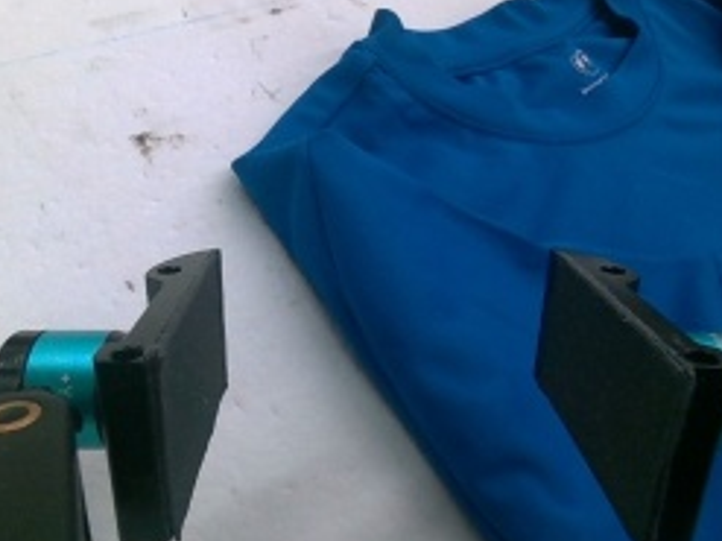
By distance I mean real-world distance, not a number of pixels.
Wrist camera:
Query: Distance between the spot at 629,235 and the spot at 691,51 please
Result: Close to 12.1 cm.
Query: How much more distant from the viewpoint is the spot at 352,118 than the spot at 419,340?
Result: Roughly 5.1 cm farther from the camera.
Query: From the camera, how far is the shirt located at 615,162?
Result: Roughly 20.5 cm.
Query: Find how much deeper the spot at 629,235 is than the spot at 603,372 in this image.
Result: 9.7 cm farther.
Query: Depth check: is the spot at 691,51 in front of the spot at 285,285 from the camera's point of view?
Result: No.
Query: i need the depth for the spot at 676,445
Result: About 7.3 cm.
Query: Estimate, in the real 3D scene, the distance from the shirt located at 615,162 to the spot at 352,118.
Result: Around 8.7 cm, point to point.
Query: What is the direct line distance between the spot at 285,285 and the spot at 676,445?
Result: It comes to 8.9 cm.
